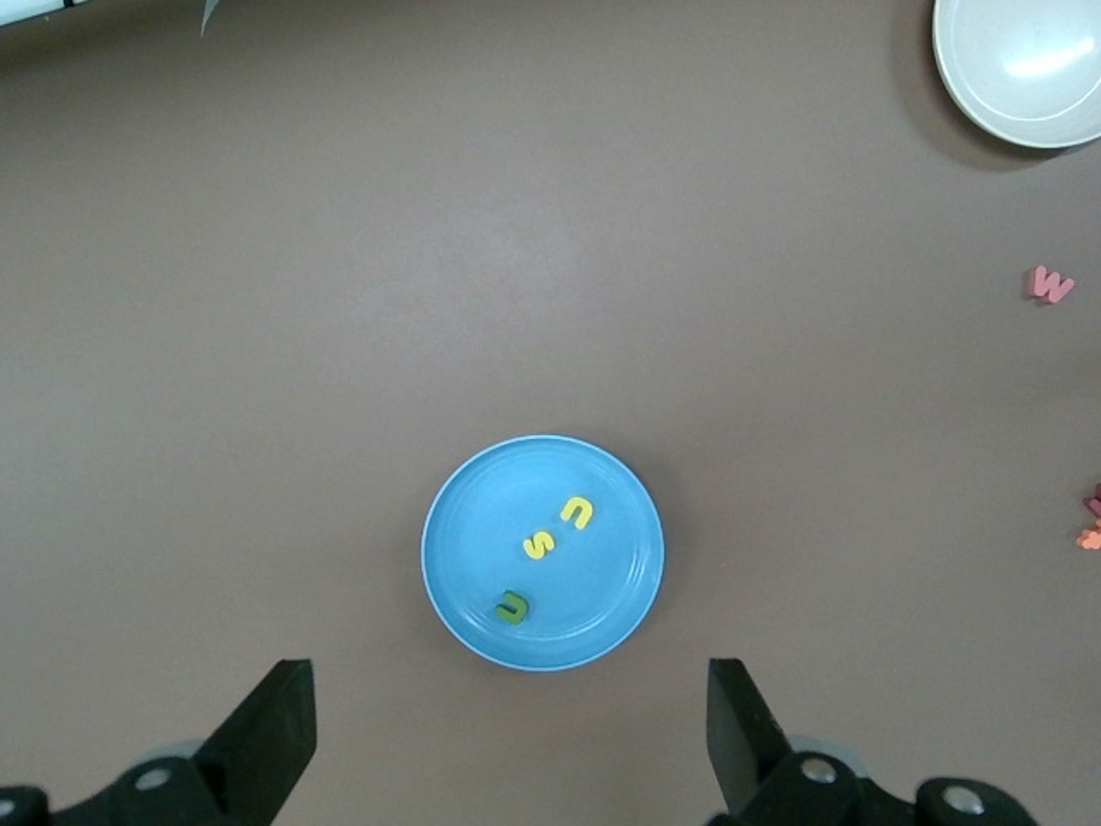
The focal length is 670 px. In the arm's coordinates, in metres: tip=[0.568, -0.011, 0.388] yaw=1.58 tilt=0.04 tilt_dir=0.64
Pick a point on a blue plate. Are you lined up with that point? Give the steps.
Blue plate: at (608, 604)
Where the gripper would land: (531, 440)
Gap right in the image ≈ 0.062 m
Gap up in the image ≈ -0.143 m
Image right, in the arm's axes = (cos(yaw), sin(yaw)) = (cos(1.58), sin(1.58)) = (-0.009, 1.000)
Image up, in the arm's axes = (-sin(yaw), cos(yaw)) = (-1.000, -0.009)
Move = gap right × image right + gap up × image up = 0.062 × (-0.009, 1.000) + (-0.143) × (-1.000, -0.009) = (0.142, 0.063) m
Goal = tip + move = (0.568, -0.011) + (0.142, 0.063) = (0.710, 0.052) m
Distance to move = √(0.142² + 0.063²) = 0.155 m
Lined up (within 0.02 m)? 0.155 ≥ 0.02, so no
